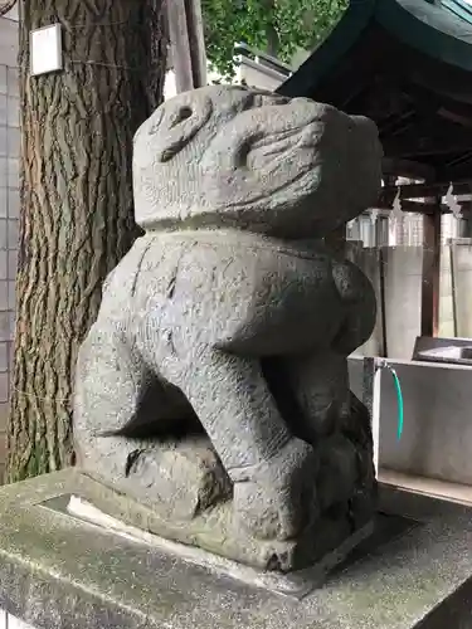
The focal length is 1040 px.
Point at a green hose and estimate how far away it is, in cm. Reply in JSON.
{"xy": [399, 404], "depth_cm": 428.8}
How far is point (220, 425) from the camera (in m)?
2.22
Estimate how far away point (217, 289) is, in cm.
222.2
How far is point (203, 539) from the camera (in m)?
2.28
